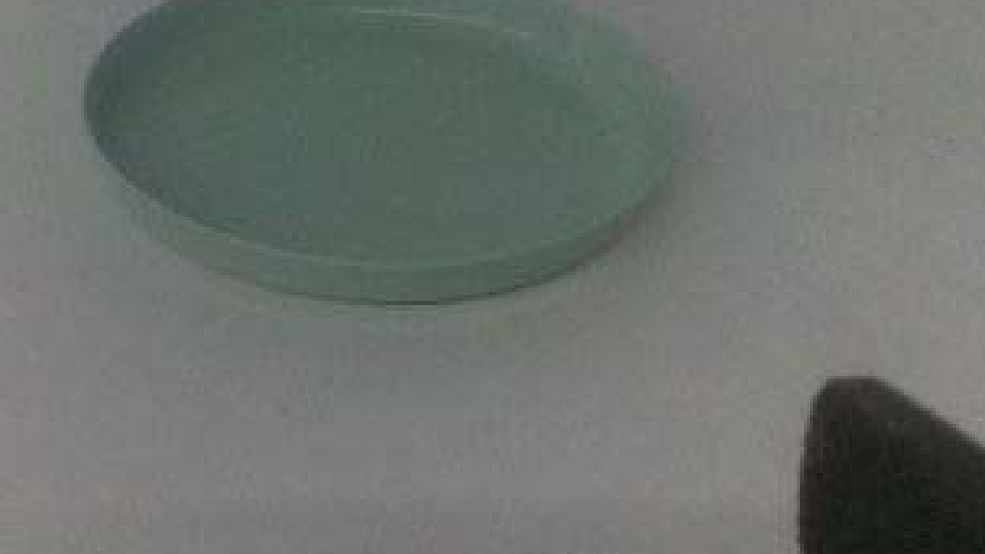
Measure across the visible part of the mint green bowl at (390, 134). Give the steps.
Actual size ~ 18.4 cm
Opposite edges: (92, 132), (678, 132)
Apparent size = 678 - 92 = 586 px
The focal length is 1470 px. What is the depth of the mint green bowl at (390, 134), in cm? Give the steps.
Distance from the camera = focal length * actual size / apparent size = 1470 * 18.4 / 586 = 46.2 cm
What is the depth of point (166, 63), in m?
0.510
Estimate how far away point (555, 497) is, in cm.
34.3
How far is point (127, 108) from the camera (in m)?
0.485
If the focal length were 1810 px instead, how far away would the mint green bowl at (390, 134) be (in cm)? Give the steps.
Distance from the camera = focal length * actual size / apparent size = 1810 * 18.4 / 586 = 56.8 cm
